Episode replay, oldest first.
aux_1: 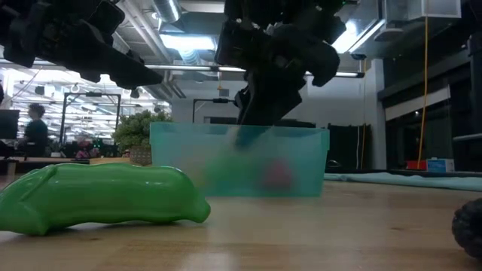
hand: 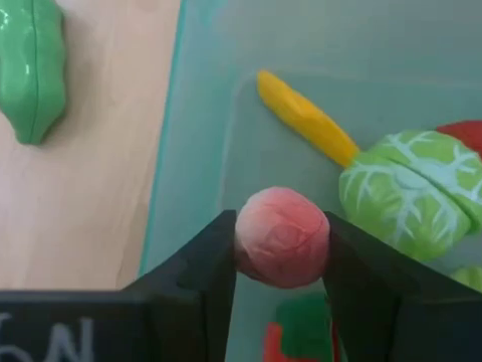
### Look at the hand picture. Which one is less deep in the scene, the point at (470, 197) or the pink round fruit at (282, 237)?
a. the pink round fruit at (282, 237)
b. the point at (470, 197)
a.

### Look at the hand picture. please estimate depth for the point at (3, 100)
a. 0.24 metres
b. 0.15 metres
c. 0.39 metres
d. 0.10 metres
b.

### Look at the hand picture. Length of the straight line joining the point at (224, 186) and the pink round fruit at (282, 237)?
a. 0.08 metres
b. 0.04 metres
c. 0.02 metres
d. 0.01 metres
a.

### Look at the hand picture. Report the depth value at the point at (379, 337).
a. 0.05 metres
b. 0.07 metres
b.

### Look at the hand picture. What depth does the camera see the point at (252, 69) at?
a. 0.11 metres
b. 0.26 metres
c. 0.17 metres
c.

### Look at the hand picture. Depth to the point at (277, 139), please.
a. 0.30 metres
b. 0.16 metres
b.

